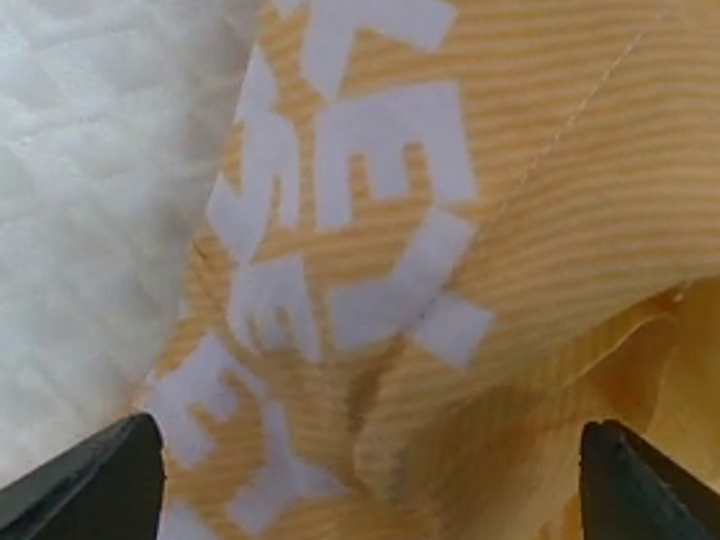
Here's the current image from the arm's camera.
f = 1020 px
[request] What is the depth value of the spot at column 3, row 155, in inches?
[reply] Looks like 6.6 inches.
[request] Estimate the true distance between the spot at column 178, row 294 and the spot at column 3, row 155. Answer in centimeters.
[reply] roughly 3.6 centimeters
